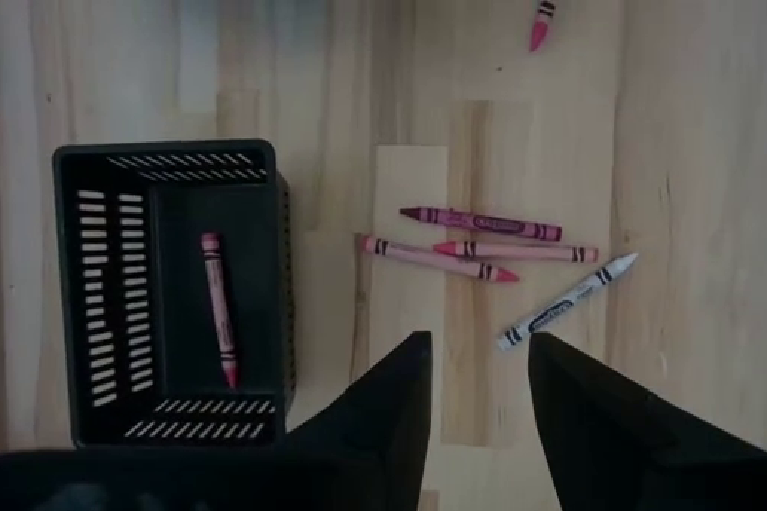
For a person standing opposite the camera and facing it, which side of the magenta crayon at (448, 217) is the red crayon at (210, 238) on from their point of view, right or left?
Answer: right
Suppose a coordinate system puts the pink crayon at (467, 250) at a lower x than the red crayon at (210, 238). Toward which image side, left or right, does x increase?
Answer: left
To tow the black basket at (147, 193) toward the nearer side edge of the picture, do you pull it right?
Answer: no
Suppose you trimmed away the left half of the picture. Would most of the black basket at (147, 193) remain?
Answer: no
